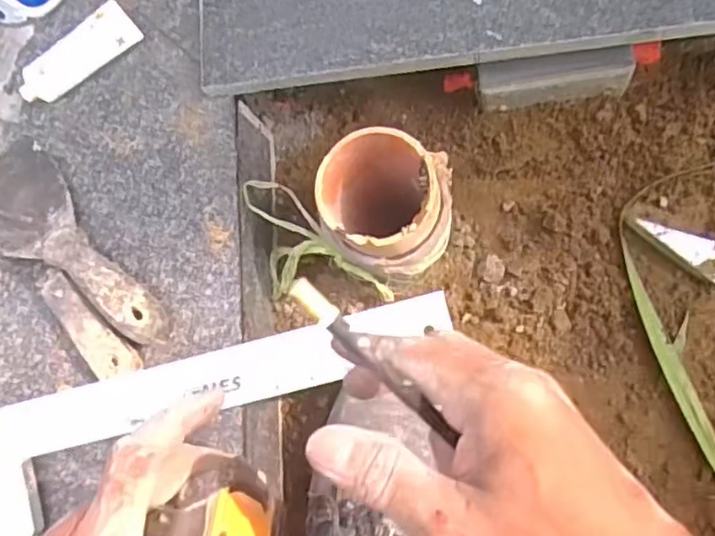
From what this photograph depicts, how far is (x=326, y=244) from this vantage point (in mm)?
515

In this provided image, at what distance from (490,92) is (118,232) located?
1.020ft

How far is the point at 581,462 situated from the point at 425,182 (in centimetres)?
26.2

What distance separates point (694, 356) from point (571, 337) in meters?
0.095

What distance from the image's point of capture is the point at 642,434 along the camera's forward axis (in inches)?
19.90

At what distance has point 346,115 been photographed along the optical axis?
1.930 feet

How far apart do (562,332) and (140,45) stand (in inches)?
16.00

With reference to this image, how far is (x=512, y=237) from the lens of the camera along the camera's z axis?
0.541 meters

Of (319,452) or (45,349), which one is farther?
(45,349)

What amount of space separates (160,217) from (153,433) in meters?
0.267

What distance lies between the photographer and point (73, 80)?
1.742ft

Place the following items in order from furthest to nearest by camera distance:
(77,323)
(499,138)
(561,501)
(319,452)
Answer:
(499,138), (77,323), (319,452), (561,501)

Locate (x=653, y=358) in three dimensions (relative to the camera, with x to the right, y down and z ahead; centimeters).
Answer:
(23.0, 7.0, 50.8)

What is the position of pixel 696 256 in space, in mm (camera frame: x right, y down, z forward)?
(266, -9, 512)

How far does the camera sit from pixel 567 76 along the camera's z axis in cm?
51.6

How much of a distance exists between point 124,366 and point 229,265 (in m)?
0.105

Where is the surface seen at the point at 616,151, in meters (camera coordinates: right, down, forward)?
(0.212, -0.095, 0.536)

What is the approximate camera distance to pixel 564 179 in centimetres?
54.2

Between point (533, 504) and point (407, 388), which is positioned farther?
point (407, 388)

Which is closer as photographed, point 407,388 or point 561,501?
point 561,501

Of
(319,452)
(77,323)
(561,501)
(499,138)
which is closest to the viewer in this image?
(561,501)

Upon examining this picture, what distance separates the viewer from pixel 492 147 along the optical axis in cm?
55.9

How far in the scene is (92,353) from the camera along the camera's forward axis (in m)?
0.488
